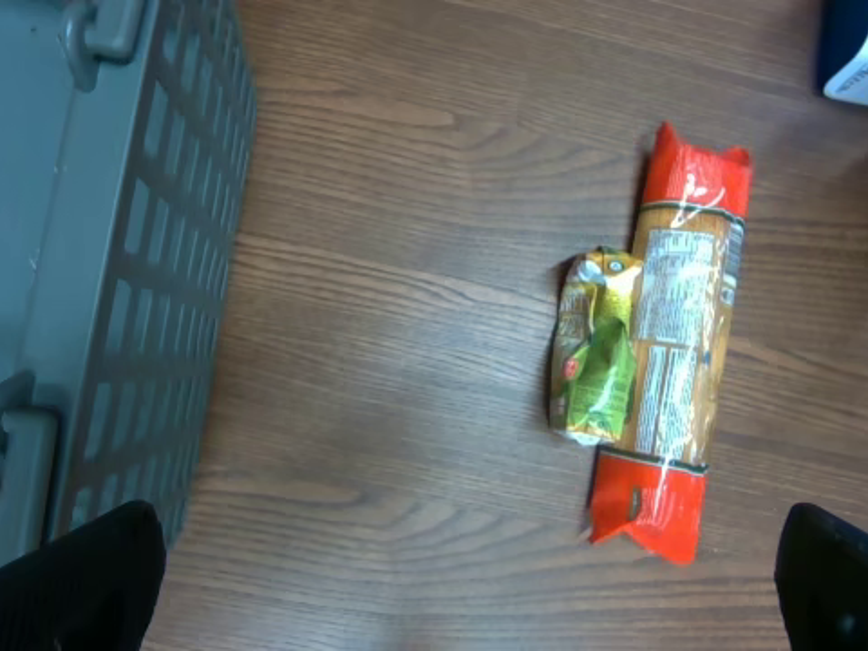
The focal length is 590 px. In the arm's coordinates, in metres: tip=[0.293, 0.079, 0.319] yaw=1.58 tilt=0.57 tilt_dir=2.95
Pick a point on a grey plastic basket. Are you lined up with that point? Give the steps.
Grey plastic basket: pixel (80, 165)
Going straight down, the gripper lands at: (402, 418)
Offset right in the picture ≈ -0.107 m
Offset up in the picture ≈ 0.091 m
Picture right, in the arm's axes = (cos(yaw), sin(yaw)) = (cos(1.58), sin(1.58)) = (-0.009, 1.000)
Picture up, in the arm's axes = (-sin(yaw), cos(yaw)) = (-1.000, -0.009)
Move = offset right × picture right + offset up × picture up = -0.107 × (-0.009, 1.000) + 0.091 × (-1.000, -0.009) = (-0.090, -0.108) m
Goal = tip + move = (0.293, 0.079) + (-0.090, -0.108) = (0.203, -0.029) m
Length of the move = √((-0.090)² + (-0.108)²) = 0.141 m
Lined up (within 0.02 m)? 0.141 ≥ 0.02, so no
